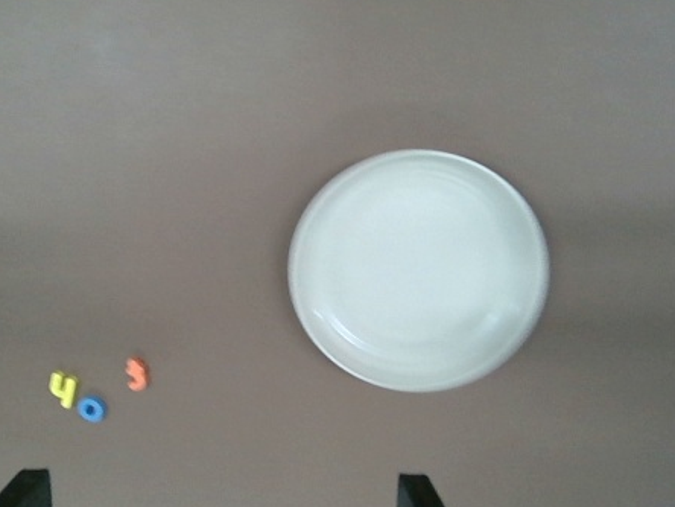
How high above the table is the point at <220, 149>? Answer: 0.000 meters.
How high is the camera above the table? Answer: 0.489 meters.
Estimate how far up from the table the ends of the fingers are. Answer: 0.351 meters.
